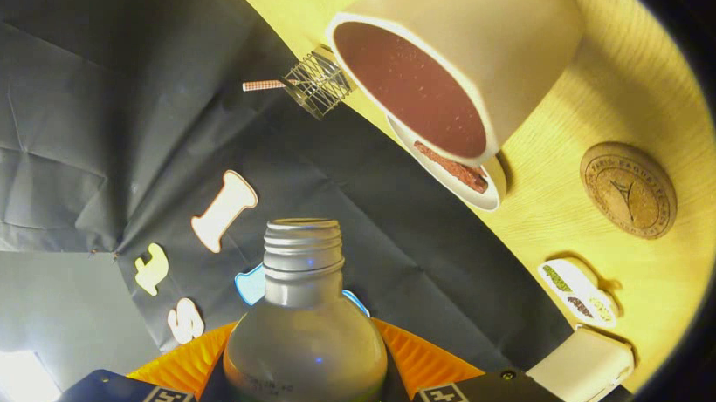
> Find the distance between the uncapped bottle @ (305, 372) and the camera. In cm, please. Roughly is fine.
8
> the spot at pixel (211, 239) or the spot at pixel (540, 290) nearer to camera
spot at pixel (540, 290)
> What's the z-distance of the spot at pixel (520, 280) from the camera? In cm, please. Roughly is fine.
55
> Is it the case that the spot at pixel (205, 150) lies farther from the camera than the spot at pixel (354, 145)?
Yes.
> What's the z-distance of the spot at pixel (233, 158) from the camera? In cm, please. Roughly is fine.
87
> Camera distance of the spot at pixel (160, 236)? In cm, please. Roughly is fine.
94
> Please determine how far apart the uncapped bottle @ (305, 372) and the spot at pixel (520, 280) are. In cm, please. Roughly is fine.
63
> How far is the spot at pixel (233, 158) from the spot at pixel (205, 150)? In cm, please. Roughly is fine.
11
